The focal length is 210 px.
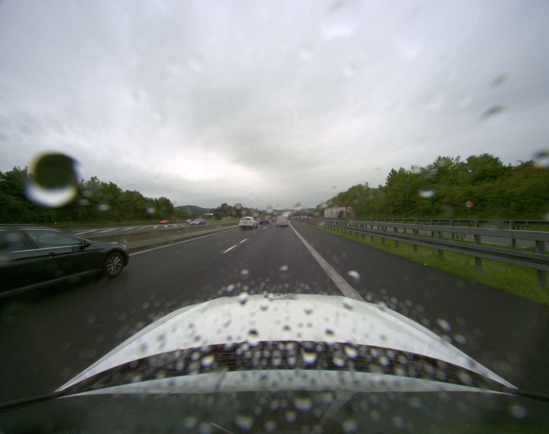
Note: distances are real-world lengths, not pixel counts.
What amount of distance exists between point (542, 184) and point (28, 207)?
67.0 m

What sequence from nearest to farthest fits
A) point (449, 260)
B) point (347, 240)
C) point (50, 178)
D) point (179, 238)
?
point (449, 260), point (347, 240), point (179, 238), point (50, 178)

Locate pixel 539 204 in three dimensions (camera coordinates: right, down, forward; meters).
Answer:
(22.85, -0.99, 17.97)

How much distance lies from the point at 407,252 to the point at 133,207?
78.3 meters

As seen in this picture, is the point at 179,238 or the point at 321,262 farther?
the point at 179,238

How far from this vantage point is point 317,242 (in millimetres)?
12378

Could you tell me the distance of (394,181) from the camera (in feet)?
164

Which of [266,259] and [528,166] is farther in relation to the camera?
[528,166]

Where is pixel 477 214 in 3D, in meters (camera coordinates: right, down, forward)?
(22.89, -0.20, 23.63)

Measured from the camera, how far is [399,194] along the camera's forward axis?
41.0 metres

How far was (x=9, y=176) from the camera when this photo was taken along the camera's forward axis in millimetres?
33753

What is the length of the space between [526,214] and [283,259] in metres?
24.9

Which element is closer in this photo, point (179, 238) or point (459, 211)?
point (179, 238)

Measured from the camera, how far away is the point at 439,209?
29219 mm

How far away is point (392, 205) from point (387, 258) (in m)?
39.4

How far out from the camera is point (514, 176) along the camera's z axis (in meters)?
24.7

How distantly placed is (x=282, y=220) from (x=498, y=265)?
24.7 meters

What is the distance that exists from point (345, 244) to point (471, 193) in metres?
24.1

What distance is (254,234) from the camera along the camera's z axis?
59.2ft

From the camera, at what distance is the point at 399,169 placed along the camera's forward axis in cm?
4964

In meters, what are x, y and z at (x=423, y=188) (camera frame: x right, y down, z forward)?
(24.54, -4.57, 34.68)

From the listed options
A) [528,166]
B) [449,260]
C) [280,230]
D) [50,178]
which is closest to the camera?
[449,260]

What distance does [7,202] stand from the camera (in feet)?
102
